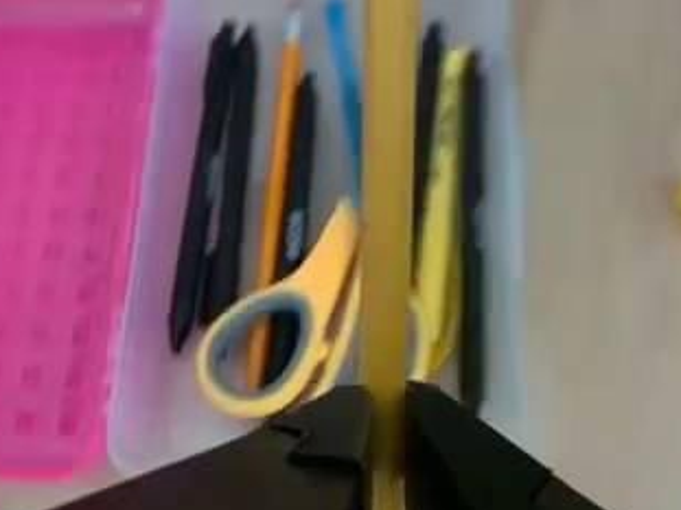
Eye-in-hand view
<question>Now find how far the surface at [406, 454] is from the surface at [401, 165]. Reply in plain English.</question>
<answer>The distance from the surface at [401, 165] to the surface at [406, 454] is 3.9 cm.</answer>
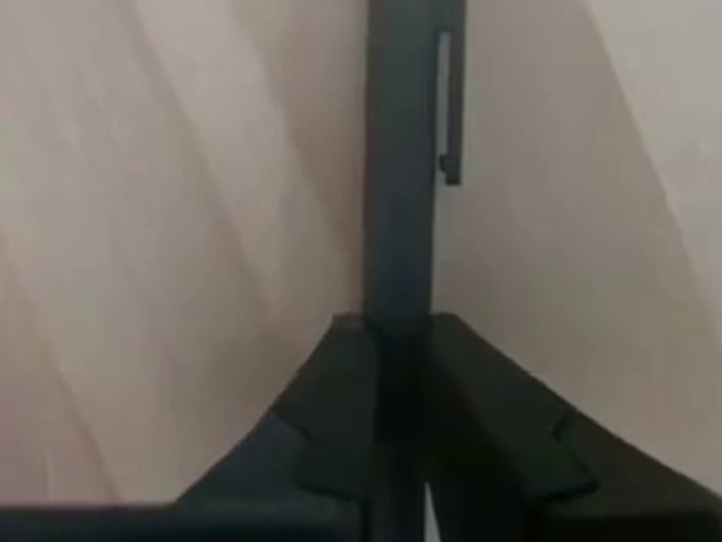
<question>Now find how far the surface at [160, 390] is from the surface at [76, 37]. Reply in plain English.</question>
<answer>The distance from the surface at [76, 37] to the surface at [160, 390] is 5.0 cm.</answer>
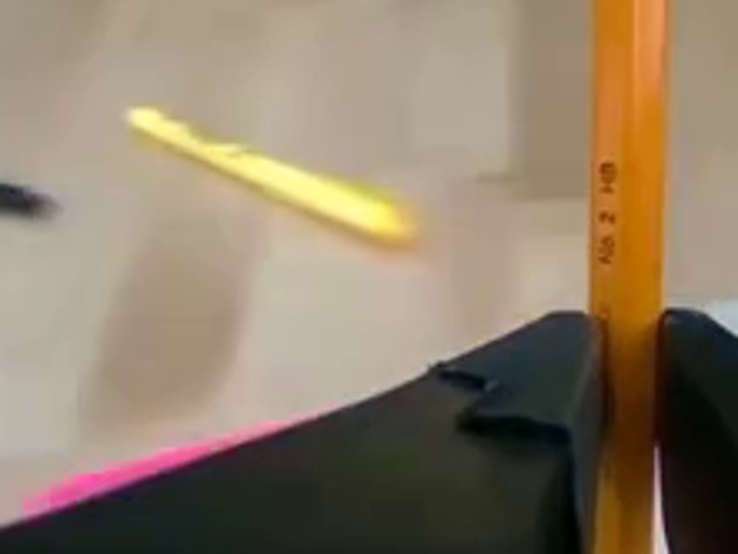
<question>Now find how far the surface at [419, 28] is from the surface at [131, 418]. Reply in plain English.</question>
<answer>The distance from the surface at [131, 418] to the surface at [419, 28] is 21.8 cm.</answer>
